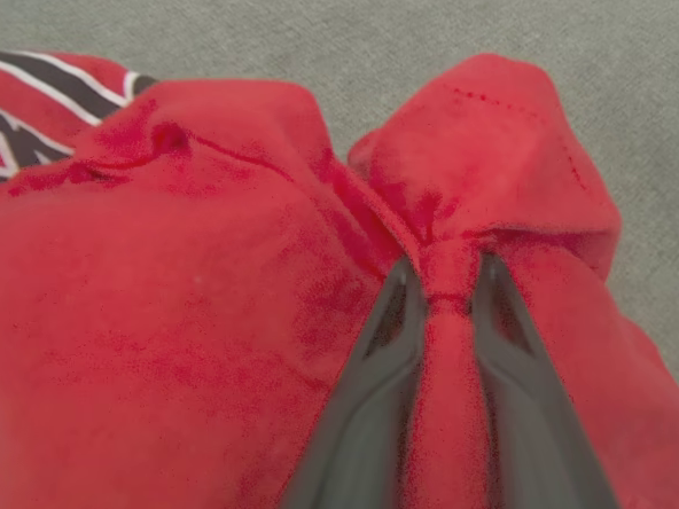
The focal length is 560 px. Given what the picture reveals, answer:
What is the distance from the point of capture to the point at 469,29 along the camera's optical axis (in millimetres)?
239

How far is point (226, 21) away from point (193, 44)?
0.02m

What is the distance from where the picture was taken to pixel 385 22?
0.782ft

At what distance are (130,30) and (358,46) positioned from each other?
0.08 meters

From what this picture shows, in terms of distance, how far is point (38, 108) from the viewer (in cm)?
14.3

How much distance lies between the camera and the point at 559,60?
0.23 metres

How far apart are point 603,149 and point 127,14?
19.1cm

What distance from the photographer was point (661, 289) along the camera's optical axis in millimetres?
175

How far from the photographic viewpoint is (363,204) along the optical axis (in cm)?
11.7

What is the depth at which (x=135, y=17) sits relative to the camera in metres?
0.23

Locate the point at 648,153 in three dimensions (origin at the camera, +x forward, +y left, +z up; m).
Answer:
(0.206, -0.123, 0.041)

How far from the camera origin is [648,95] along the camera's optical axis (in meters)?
0.23

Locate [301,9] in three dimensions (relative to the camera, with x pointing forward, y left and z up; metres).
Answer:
(0.240, 0.016, 0.101)

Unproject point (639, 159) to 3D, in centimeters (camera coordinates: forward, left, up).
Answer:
(20.5, -11.7, 3.8)

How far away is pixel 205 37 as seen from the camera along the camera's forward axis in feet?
0.75

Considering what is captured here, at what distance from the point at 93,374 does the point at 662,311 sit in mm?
159
